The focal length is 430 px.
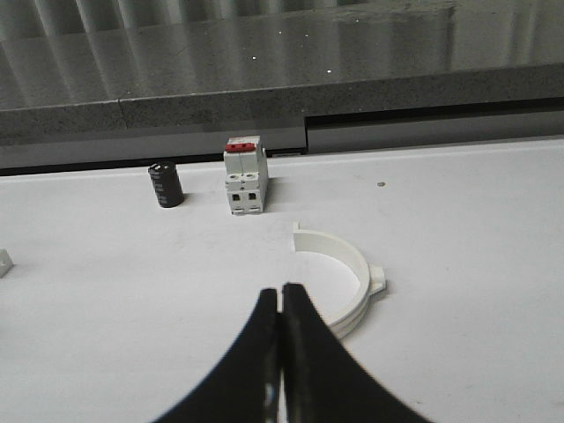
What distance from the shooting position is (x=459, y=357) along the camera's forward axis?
0.29m

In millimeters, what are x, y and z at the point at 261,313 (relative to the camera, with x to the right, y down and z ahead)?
(-4, 25, 97)

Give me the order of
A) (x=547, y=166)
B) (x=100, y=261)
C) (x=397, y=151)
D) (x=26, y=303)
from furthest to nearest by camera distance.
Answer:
(x=397, y=151)
(x=547, y=166)
(x=100, y=261)
(x=26, y=303)

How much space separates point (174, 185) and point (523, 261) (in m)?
0.35

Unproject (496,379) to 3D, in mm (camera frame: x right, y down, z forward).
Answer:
(137, 112, 276)

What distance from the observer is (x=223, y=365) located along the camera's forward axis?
0.08 metres

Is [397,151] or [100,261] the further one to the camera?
[397,151]

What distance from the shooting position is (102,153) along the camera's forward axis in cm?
60.3

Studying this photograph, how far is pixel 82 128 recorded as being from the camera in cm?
56.9

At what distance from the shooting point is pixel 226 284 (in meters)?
0.38

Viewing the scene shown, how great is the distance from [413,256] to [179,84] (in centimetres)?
37.1

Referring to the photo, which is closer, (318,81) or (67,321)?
(67,321)

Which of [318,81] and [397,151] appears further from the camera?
[397,151]

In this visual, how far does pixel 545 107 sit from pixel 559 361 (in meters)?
0.37

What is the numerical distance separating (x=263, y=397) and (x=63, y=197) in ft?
1.76

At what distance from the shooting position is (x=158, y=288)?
37.9 centimetres

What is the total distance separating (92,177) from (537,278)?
0.51 m

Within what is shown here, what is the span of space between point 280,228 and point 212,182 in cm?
13.4

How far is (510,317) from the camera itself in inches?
12.44

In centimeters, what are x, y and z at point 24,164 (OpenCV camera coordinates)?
(-36.2, -5.3, 62.3)

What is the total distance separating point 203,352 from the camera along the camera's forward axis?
318 millimetres

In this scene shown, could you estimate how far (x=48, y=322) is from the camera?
358 millimetres

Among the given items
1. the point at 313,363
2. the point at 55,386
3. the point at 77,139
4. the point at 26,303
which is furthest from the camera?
the point at 77,139
